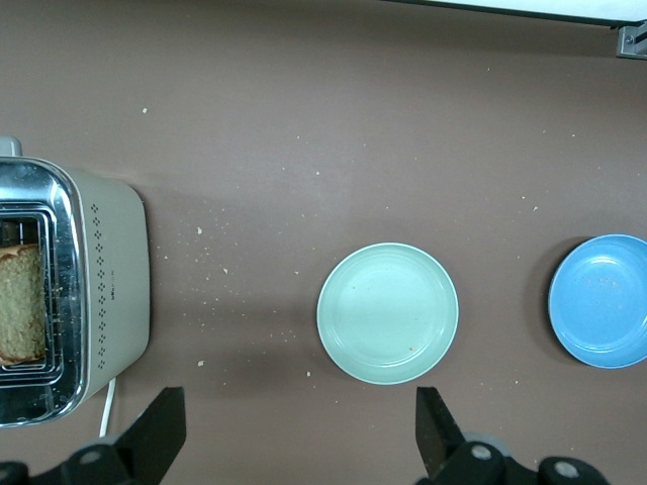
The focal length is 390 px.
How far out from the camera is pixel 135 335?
480 mm

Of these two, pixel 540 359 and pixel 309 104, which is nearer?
pixel 309 104

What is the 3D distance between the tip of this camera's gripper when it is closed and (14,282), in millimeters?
319

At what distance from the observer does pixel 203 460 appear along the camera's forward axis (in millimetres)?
555

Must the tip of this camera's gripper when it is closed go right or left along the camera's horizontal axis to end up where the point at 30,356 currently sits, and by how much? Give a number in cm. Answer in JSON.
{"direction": "left", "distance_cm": 26.1}

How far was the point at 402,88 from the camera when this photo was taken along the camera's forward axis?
1.816 feet

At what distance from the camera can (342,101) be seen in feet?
1.796

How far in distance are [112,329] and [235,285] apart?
0.169 m

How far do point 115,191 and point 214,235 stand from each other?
137 millimetres

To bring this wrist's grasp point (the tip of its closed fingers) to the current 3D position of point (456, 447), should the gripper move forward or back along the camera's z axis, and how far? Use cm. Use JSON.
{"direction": "back", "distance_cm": 5.3}

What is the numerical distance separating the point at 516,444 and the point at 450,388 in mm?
139

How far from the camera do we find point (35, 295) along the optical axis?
1.198 feet

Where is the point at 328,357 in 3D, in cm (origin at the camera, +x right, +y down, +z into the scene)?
(0.2, 15.8, 56.2)

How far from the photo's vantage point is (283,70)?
0.539 meters

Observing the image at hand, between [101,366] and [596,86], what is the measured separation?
0.747 m

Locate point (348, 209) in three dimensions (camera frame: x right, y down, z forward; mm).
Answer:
(30, -53, 555)

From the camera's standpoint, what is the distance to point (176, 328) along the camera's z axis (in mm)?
543

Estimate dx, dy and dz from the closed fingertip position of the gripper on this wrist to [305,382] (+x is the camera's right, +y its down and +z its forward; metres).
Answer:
(-0.020, 0.132, 0.397)

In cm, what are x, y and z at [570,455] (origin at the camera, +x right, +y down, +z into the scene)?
(37.6, 32.1, 59.8)

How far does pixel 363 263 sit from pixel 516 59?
14.63 inches

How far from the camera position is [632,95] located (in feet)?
1.905

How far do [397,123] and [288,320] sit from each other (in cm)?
32.0

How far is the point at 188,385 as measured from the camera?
1.799 feet

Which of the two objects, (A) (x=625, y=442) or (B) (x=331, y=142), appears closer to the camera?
(B) (x=331, y=142)

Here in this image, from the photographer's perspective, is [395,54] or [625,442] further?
[625,442]
